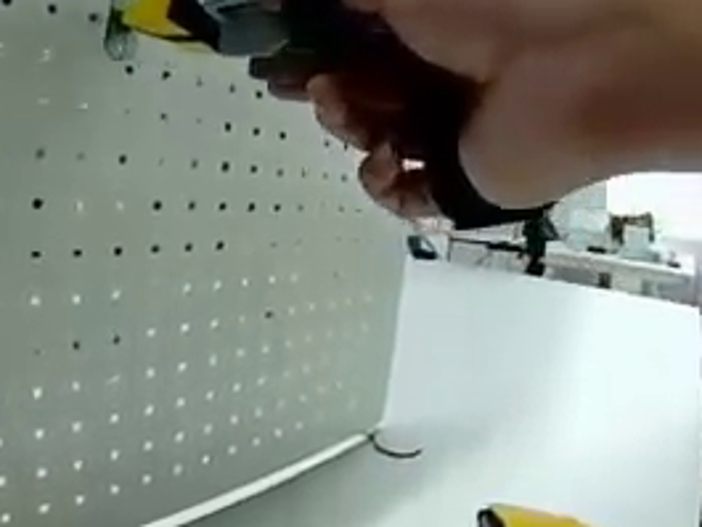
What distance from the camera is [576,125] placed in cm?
13.9

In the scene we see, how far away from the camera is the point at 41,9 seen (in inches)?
9.07

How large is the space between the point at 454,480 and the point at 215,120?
377 millimetres

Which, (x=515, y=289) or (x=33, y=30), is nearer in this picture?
(x=33, y=30)

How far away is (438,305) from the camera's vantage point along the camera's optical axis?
1.292 m

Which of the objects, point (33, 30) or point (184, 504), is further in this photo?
point (184, 504)

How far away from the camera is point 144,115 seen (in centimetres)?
29.5

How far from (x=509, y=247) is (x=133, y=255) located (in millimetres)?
2087

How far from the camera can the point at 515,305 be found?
54.70 inches

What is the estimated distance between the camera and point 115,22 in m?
0.266

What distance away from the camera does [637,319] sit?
4.547 feet

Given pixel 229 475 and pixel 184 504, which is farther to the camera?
pixel 229 475

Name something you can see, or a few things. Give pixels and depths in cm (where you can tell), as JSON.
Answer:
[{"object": "green hook", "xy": [120, 19]}, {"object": "white table", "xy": [523, 385], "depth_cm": 78.5}]

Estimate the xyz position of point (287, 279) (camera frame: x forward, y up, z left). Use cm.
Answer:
(41.9, -1.2, 4.8)

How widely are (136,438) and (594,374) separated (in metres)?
0.766

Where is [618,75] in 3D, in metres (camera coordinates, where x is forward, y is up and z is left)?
(0.127, 0.046, -0.071)

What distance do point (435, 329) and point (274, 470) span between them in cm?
66.9

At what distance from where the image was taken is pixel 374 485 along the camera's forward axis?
1.532 ft
